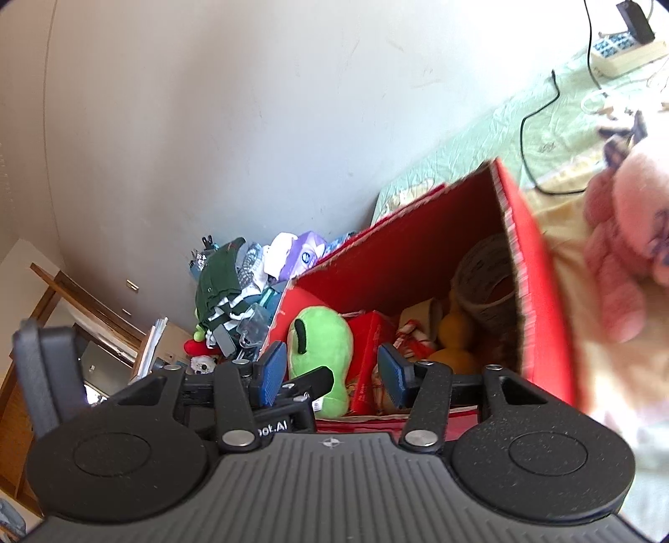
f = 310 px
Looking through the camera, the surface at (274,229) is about 91.7 cm away.
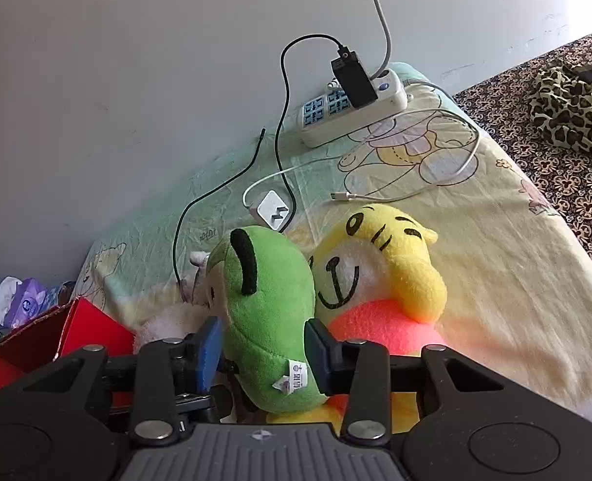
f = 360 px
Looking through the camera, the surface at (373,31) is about 53.9 cm away.
